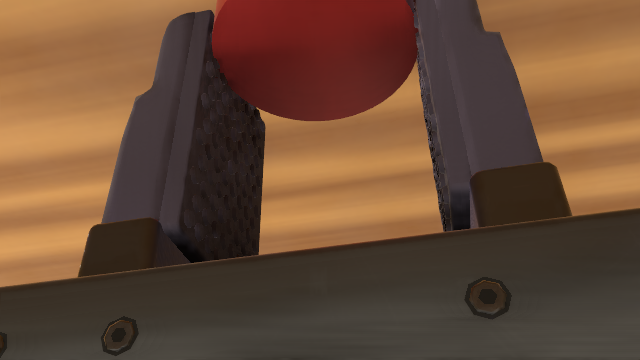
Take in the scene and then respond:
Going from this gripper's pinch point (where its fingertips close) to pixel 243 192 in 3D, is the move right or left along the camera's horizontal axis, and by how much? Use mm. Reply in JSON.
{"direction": "left", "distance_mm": 18}

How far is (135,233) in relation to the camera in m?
0.09

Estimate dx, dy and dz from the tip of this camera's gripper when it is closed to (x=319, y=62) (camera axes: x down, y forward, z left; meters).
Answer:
(0.004, -0.014, 0.002)

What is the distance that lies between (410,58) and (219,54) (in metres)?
0.04

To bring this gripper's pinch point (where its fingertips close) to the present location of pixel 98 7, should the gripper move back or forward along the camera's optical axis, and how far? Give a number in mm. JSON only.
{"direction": "forward", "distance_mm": 69}

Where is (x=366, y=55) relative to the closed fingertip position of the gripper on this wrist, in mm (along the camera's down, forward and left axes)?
(3, -15, -7)

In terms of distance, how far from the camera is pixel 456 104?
0.09 m

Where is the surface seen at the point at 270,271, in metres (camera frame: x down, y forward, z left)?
(0.011, 0.070, 0.006)

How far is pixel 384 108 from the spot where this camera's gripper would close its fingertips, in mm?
115

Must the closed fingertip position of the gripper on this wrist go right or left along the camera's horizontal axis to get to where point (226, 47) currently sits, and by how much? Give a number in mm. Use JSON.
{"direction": "left", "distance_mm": 20}

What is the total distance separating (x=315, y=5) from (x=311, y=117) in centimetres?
3.0

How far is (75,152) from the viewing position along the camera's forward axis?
261mm

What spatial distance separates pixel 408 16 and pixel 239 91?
0.04m

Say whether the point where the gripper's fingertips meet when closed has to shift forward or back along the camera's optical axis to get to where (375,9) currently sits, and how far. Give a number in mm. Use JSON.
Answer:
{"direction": "back", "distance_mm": 24}

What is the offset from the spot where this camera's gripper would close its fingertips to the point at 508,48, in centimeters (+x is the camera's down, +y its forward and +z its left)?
(-2.2, 8.7, -6.9)

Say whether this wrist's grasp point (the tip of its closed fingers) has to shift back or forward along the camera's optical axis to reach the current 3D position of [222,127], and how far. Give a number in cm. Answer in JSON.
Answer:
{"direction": "back", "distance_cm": 1.8}

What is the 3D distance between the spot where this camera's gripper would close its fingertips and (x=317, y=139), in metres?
0.13

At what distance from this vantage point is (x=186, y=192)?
9.1 cm

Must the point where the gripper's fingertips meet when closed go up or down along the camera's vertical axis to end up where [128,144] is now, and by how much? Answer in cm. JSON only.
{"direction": "down", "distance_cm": 2.1}

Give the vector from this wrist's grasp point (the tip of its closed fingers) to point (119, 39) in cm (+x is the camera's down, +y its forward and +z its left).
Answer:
(-2.4, 8.0, 7.4)
